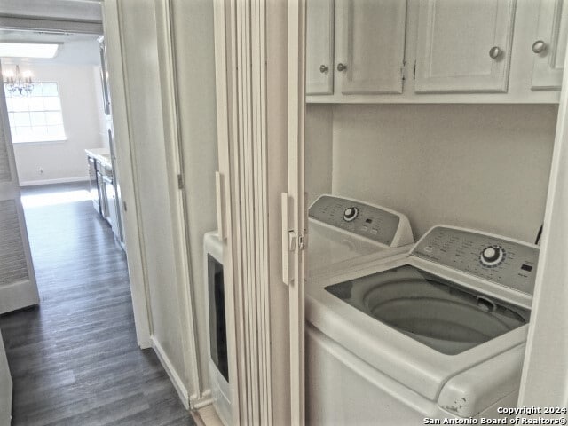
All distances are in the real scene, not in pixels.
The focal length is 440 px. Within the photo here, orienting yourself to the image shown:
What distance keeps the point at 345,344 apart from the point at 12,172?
2.85 meters

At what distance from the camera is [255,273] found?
1263 millimetres

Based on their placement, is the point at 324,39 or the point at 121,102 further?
the point at 121,102

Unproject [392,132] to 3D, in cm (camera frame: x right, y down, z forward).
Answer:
(48, -36, 195)

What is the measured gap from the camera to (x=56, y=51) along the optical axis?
6.36m

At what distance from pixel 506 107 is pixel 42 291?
3.57 metres

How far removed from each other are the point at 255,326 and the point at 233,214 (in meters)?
0.34

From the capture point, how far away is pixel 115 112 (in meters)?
2.37

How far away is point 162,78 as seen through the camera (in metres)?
1.79

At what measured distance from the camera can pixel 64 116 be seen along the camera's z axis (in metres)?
8.30

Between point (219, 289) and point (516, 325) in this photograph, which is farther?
point (219, 289)

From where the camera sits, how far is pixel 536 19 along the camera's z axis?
1.06m

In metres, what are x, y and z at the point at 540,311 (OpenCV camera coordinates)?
(0.39, 0.15, 0.66)

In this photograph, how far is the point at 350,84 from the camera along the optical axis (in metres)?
1.70

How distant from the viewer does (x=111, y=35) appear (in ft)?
7.36

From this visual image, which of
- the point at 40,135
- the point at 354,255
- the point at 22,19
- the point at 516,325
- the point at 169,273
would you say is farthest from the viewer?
the point at 40,135

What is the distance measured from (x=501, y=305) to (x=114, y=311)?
8.84 feet

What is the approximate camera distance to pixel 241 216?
127 centimetres

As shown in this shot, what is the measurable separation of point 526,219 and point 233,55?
1096 mm

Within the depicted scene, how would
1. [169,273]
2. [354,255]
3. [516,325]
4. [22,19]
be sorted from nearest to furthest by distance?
[516,325]
[354,255]
[169,273]
[22,19]

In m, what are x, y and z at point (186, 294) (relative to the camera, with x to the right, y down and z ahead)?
(-0.45, 0.37, 2.01)

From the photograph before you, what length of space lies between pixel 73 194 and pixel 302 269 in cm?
722
